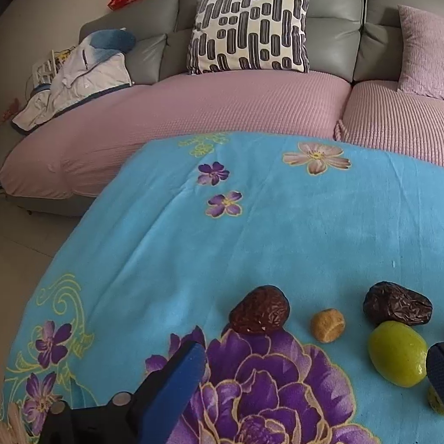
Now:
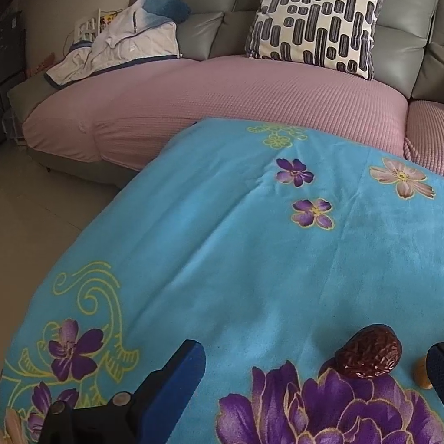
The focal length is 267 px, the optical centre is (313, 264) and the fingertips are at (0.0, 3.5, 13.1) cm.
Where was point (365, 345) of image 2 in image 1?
[249, 303]
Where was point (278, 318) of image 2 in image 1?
[190, 293]
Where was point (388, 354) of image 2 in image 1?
[267, 308]
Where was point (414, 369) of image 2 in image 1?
[313, 324]
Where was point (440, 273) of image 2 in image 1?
[346, 234]
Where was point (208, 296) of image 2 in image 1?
[140, 284]
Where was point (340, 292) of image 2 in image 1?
[242, 265]
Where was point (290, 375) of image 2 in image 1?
[199, 337]
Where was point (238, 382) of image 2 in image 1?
[159, 345]
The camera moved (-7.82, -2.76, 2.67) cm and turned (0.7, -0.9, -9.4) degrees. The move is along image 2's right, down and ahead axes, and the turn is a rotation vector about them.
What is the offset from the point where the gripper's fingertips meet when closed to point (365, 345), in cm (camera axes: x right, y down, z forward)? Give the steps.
In image 1: (249, 303)
Lens distortion: small
With the camera's turn undone = (249, 303) rotated by (-0.7, 0.9, 9.4) degrees = (248, 296)
Shift in x = 248 − 365 = -117 px
Pixels from centre = 248 − 313 = -65 px
Depth = (focal length × move right − pixels from centre × move ahead) ÷ shift = (267 × (-7.82) − (-65) × 2.67) ÷ (-117) = (-2087.94 − (-173.55)) ÷ (-117) = -1914.39 ÷ (-117) = 16.4 cm
Right of the camera ≈ 3.3 cm
Down from the camera ≈ 5.2 cm
Offset = (right, down, depth) − fingertips = (3.3, 5.2, 16.4) − (0.0, 3.5, 13.1) = (3.3, 1.7, 3.3) cm
Between the fingers? no
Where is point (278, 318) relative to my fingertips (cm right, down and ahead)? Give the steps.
In image 1: (190, 293)
Lens distortion: too large to triangulate
Depth by eye ≈ 17.8 cm
Right of the camera = (x − centre x) × depth ÷ focal length = (278 − 313) × 17.8 ÷ 267 = -2.3 cm
Down from the camera = (y − centre y) × depth ÷ focal length = (318 − 264) × 17.8 ÷ 267 = 3.6 cm
Offset = (right, down, depth) − fingertips = (-2.3, 3.6, 17.8) − (0.0, 3.5, 13.1) = (-2.3, 0.1, 4.7) cm
Between the fingers? no
